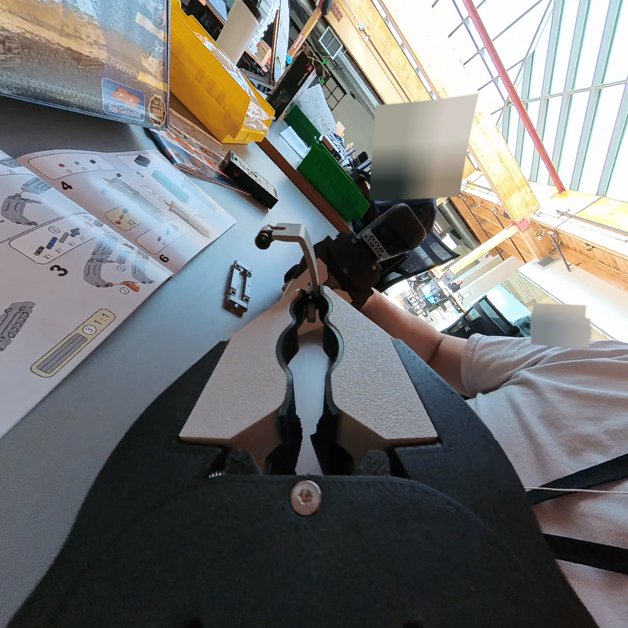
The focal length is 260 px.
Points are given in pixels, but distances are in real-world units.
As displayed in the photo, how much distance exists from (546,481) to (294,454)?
0.816ft

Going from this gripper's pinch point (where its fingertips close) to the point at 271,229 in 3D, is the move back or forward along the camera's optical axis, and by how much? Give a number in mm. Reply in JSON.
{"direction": "back", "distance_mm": 32}

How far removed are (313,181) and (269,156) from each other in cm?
16.7

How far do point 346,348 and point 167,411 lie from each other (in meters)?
0.056

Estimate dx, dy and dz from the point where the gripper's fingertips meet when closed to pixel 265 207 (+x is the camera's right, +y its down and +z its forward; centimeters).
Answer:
(-9.3, -18.9, 35.1)

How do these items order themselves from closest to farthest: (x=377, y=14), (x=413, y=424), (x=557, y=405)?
1. (x=413, y=424)
2. (x=557, y=405)
3. (x=377, y=14)

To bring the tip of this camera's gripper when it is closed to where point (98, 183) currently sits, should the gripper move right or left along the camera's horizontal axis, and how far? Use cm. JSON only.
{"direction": "left", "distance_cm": 17.8}

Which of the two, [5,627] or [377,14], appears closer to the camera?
[5,627]

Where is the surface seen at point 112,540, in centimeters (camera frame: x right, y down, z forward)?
(-3.7, 4.1, 4.8)

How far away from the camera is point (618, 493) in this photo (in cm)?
22.1

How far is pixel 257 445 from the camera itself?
0.069 metres

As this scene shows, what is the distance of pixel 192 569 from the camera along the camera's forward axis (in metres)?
0.042

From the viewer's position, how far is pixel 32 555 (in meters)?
0.099

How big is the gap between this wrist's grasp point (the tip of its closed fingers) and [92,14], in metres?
0.289

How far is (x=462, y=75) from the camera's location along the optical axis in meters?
4.986

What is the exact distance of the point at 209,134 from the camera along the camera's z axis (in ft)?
1.704

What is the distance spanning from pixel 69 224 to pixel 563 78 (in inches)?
302.11

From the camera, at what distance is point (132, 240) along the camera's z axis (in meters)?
0.217

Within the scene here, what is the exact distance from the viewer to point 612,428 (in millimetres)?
259

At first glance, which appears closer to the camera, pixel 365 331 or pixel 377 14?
pixel 365 331

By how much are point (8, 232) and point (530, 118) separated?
7202 millimetres

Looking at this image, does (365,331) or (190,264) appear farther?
(190,264)

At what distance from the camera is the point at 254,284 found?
32.1 centimetres

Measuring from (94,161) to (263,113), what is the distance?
0.520m

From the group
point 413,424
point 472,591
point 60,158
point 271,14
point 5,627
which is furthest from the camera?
point 271,14

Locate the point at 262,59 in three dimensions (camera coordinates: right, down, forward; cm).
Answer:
(-83.1, -410.9, 425.2)

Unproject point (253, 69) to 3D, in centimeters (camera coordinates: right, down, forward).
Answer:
(-83.8, -339.6, 365.9)
